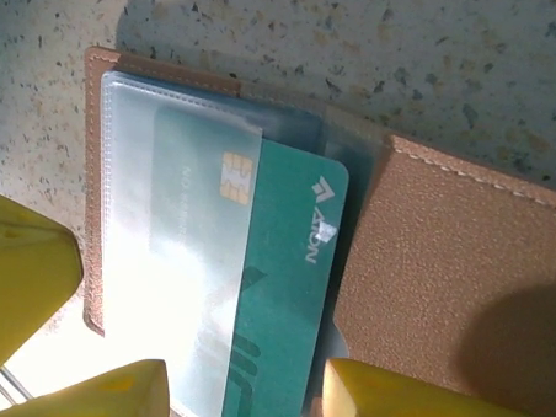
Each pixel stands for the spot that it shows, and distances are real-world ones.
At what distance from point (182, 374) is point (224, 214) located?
0.056m

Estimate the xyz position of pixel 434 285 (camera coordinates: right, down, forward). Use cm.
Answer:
(2.8, 1.4, 9.0)

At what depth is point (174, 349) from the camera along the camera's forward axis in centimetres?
13.9

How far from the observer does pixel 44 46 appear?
162mm

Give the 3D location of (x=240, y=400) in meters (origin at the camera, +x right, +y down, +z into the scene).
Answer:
(-0.010, 0.050, 0.126)

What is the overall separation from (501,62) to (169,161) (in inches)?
2.97

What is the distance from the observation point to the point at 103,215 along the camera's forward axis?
14.4cm

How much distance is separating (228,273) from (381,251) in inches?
1.58

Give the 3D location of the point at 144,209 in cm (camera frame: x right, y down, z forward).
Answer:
(-3.7, 0.0, 13.1)

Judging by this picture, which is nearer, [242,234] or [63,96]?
[242,234]

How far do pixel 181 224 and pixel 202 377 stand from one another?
0.147 feet

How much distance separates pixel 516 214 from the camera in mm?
80

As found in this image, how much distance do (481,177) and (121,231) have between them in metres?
0.100

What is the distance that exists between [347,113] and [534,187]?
0.129 ft

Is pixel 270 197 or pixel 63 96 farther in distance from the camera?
pixel 63 96

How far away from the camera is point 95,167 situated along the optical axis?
0.160 meters

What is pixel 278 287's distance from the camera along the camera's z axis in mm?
108

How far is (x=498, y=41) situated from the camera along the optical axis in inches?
3.39

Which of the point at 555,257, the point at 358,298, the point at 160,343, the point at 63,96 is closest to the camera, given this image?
the point at 555,257

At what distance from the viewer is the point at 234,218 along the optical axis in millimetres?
111

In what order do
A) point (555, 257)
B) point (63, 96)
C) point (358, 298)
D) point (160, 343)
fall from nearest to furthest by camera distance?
point (555, 257) → point (358, 298) → point (160, 343) → point (63, 96)

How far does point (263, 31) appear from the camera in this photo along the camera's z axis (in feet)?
0.366
